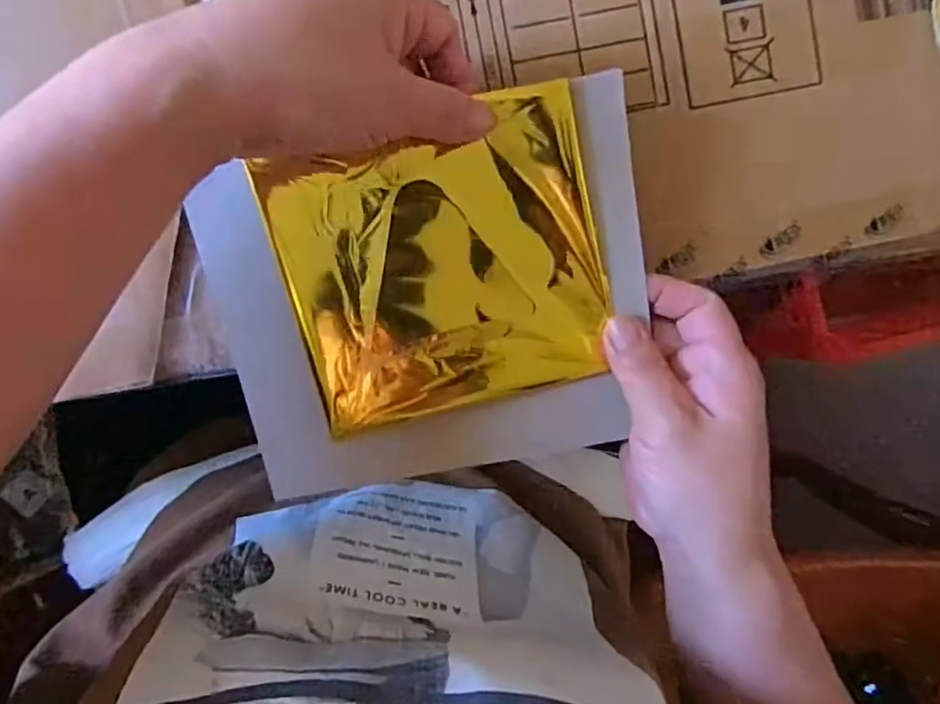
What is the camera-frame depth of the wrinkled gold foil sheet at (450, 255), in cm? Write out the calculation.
Edge pixels: (290, 297), (594, 222)
Real span parallel to the image plane: about 13.8 cm
Apparent span = sqrt((594 - 290)^2 + (297 - 222)^2) = 313 px
Focal length: about 650 px
Distance = focal length * real span / apparent span = 650 * 13.8 / 313 = 28.7 cm
